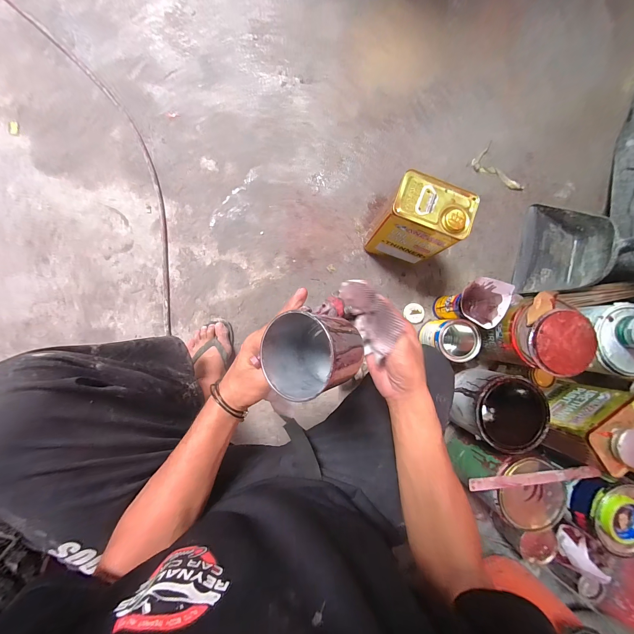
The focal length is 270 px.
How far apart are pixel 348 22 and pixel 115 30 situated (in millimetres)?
613

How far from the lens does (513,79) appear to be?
0.800 meters

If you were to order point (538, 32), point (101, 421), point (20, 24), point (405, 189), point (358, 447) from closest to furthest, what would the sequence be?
point (101, 421) → point (358, 447) → point (405, 189) → point (20, 24) → point (538, 32)

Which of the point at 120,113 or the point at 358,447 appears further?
the point at 120,113

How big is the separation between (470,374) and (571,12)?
1.098 m

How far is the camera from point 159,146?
0.724 meters

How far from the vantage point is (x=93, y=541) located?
0.298 metres

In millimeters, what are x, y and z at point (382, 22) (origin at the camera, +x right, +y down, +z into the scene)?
(186, -836, 768)

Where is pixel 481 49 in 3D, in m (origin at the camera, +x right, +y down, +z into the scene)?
(0.486, -0.791, 0.798)

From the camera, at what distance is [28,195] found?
2.309ft

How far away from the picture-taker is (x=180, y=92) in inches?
28.58

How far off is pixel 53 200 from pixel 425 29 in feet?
3.747

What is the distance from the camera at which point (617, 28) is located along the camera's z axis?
784 millimetres

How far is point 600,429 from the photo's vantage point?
0.534 metres

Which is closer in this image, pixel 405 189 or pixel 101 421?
pixel 101 421

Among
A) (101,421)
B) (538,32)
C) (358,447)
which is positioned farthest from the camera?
(538,32)

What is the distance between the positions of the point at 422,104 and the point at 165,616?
43.01 inches

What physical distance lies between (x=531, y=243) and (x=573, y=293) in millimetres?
177

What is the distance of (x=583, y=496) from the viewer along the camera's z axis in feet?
1.928

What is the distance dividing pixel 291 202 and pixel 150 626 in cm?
79.8

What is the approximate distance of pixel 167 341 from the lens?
1.821 ft

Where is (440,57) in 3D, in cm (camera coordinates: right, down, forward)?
(36.1, -76.2, 79.2)

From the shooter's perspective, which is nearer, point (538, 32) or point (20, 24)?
point (20, 24)
